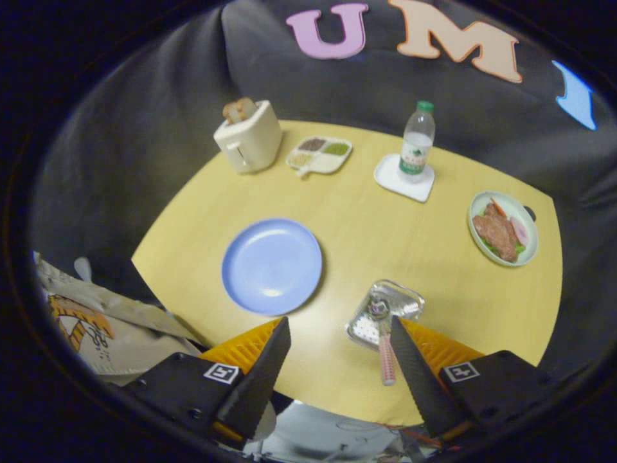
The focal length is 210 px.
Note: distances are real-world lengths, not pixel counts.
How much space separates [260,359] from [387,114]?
734 mm

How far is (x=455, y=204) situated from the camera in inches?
14.95

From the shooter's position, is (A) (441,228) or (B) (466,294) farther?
(A) (441,228)

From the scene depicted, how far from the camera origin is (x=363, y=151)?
1.752ft

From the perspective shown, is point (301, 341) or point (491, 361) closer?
point (491, 361)

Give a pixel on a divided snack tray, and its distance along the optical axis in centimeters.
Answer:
[319, 155], 53.9 centimeters

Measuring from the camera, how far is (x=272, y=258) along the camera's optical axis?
1.344ft

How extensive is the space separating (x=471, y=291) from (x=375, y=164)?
0.41m

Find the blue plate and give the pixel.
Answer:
(272,265)

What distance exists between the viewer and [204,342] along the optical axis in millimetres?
357

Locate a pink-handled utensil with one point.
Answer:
(387, 360)

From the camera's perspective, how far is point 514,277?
0.25m

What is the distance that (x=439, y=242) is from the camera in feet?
1.14

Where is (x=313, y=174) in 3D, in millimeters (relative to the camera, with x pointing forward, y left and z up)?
(522, -10, 167)

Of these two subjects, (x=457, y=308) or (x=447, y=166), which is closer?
(x=457, y=308)

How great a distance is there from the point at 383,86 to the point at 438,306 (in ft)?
2.22

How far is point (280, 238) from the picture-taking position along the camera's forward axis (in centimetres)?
42.6

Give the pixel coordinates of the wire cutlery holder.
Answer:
(402, 301)

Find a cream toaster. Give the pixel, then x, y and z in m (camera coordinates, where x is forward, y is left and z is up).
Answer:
[249, 136], at (0.461, 0.156, 0.267)

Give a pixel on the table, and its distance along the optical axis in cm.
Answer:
[380,231], 39.1 cm

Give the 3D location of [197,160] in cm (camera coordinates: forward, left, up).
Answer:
(93.5, 59.6, 42.1)

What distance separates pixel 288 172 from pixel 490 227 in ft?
1.66

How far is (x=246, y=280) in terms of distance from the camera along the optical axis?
15.63 inches
